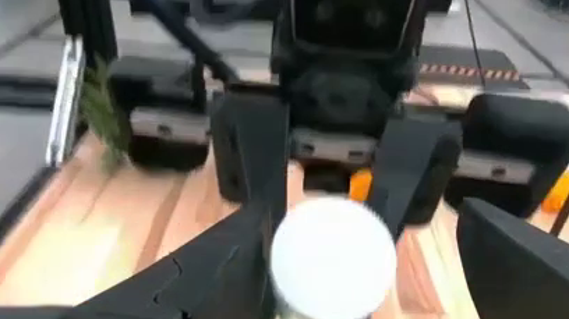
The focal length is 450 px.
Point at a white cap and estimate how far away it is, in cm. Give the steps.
Location: (332, 261)
Edge pixels: (275, 232), (389, 289)
Size in pixels = √((389 - 275)² + (289 - 232)²) = 127 px
Real size ≈ 2.6 cm
Depth = focal length · real size / size in pixels = 450 · 2.6 / 127 = 9.2 cm
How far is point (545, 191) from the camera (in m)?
0.19
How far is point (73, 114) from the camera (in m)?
0.53
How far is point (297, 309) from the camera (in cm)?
8.9
